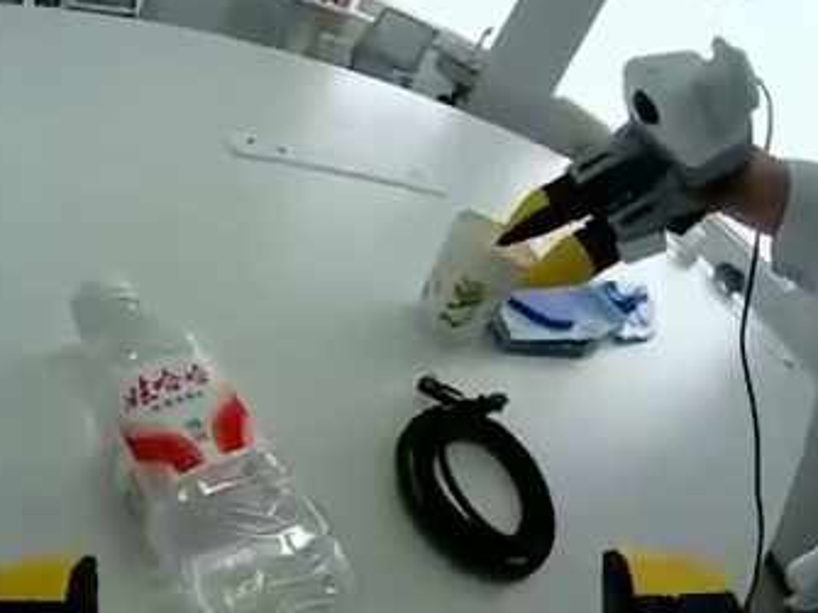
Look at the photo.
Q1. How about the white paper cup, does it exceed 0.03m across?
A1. yes

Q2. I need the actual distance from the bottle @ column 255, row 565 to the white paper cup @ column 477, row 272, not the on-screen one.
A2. roughly 0.248m

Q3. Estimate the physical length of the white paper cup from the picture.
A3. roughly 0.081m

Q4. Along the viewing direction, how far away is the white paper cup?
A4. roughly 0.339m

